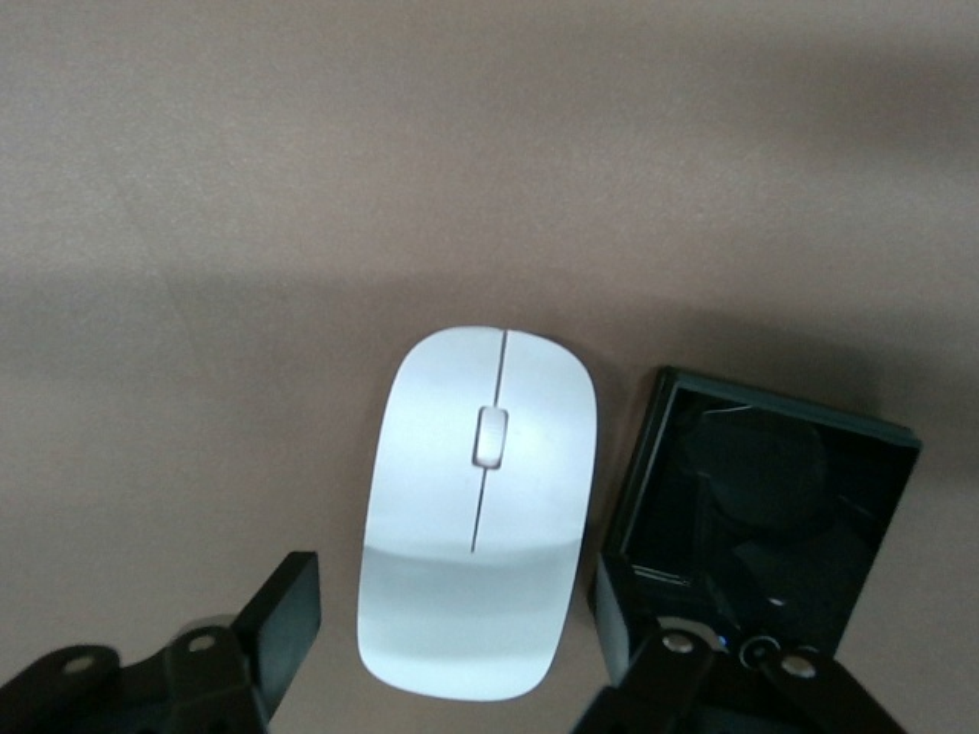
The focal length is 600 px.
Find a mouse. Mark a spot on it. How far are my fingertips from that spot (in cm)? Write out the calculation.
Where the fingertips would meet: pixel (457, 597), depth ≈ 16.4 cm
Mouse: pixel (484, 462), depth ≈ 14.7 cm
Ahead = object depth - fingertip depth = 14.7 - 16.4 = -1.7 cm
Right of the fingertips ≈ 0.8 cm
Down from the fingertips ≈ -4.0 cm
Total distance = √(ahead² + right² + down²) = √((-1.7)² + 0.8² + (-4.0)²) = 4.4 cm
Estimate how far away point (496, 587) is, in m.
0.153
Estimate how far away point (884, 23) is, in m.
0.154
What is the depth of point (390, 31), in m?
0.152
